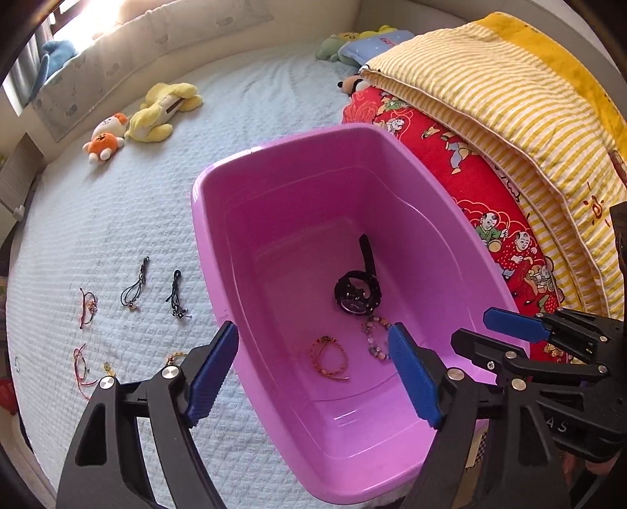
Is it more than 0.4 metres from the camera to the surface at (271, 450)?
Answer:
no
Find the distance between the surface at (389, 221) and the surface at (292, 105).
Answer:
about 0.475 metres
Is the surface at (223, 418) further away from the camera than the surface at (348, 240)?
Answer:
no
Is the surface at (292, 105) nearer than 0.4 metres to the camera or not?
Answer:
no
